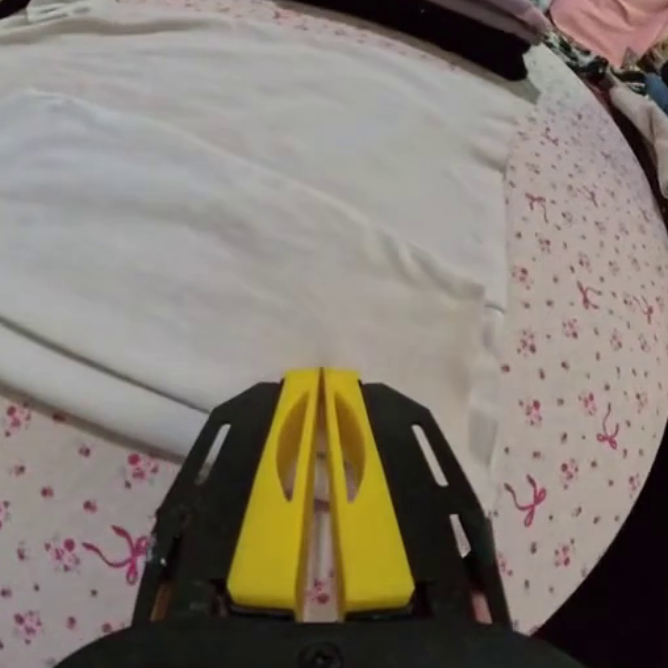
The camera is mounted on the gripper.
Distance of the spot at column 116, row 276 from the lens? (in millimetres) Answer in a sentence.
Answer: Seen from the camera, the spot at column 116, row 276 lies at a depth of 164 millimetres.
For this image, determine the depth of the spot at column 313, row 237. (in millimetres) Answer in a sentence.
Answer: The distance from the camera to the spot at column 313, row 237 is 192 millimetres.
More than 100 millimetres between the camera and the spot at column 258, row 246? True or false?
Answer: true
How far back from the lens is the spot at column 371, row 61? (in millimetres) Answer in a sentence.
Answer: The distance from the camera to the spot at column 371, row 61 is 298 millimetres.
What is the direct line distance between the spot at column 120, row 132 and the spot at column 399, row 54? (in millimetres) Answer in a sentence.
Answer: The estimated distance from the spot at column 399, row 54 to the spot at column 120, row 132 is 285 millimetres.
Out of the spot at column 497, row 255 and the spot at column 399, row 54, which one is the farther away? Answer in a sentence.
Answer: Between the spot at column 497, row 255 and the spot at column 399, row 54, the more distant from the lens is the spot at column 399, row 54.
